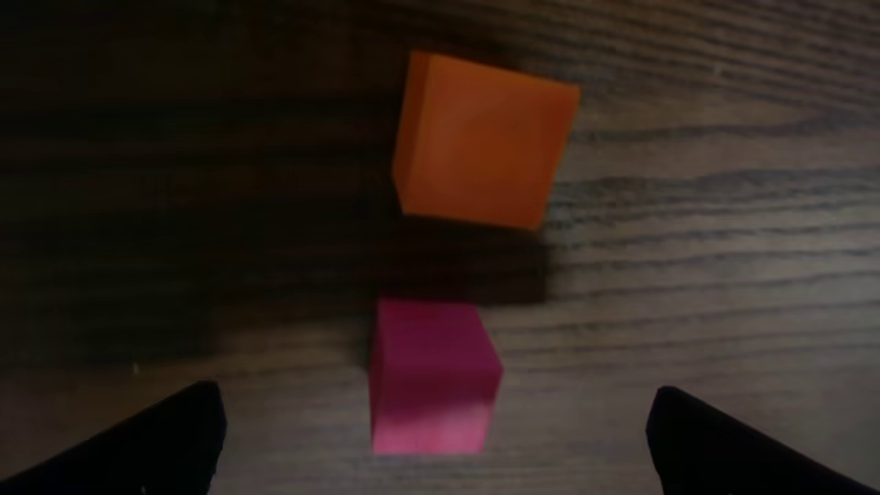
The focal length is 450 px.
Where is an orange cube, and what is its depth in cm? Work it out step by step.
Position in the image: (487, 117)
Opposite edges: (472, 220), (496, 67)
Span in pixels = √((496 − 472)² + (220 − 67)²) = 155 px
Physical span ≈ 2.5 cm
Distance from the camera = focal length × physical span ÷ span in pixels = 450 × 2.5 ÷ 155 = 7.3 cm
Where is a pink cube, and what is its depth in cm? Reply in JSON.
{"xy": [435, 366], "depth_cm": 9.1}
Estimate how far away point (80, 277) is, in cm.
9.7
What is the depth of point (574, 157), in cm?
10.5
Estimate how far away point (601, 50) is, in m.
0.095
